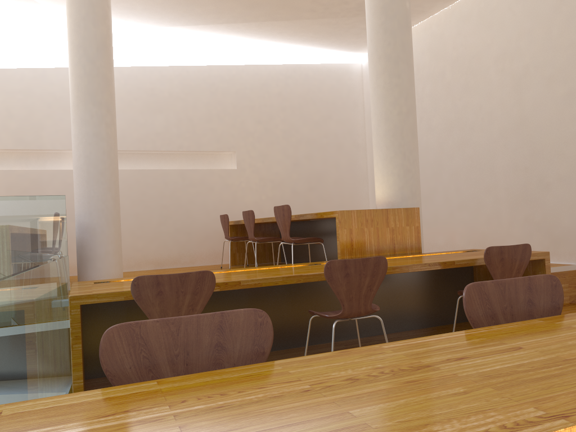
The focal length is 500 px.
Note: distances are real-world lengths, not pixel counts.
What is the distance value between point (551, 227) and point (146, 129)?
16.8ft

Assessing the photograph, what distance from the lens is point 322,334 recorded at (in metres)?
3.69

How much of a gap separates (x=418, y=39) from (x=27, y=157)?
5457 mm

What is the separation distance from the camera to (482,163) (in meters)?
5.85

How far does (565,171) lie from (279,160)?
3973 millimetres

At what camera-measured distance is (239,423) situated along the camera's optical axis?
726 millimetres

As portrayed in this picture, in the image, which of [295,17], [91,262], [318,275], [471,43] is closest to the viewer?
[318,275]

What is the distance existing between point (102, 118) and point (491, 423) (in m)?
4.85

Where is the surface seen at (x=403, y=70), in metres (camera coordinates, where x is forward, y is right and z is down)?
(4.63, 1.07, -1.35)

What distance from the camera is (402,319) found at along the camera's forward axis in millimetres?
3963

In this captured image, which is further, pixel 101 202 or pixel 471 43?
pixel 471 43

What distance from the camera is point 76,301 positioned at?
2.41m

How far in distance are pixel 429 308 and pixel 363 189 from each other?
4.25 meters

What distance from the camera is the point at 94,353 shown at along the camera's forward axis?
310cm

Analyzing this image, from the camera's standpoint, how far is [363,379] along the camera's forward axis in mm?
899

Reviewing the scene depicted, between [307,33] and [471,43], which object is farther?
[307,33]

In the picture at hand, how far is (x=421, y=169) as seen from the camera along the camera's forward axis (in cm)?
690

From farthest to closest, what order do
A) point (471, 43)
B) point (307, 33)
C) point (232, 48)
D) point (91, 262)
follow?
point (232, 48)
point (307, 33)
point (471, 43)
point (91, 262)

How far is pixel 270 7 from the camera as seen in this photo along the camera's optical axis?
20.2 ft

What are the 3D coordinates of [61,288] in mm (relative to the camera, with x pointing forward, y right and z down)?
(2692, -1225, 393)

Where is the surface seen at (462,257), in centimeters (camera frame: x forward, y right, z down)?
(348, 122, 29)

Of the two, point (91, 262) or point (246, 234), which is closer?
point (91, 262)

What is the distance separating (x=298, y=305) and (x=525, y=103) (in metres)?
3.44
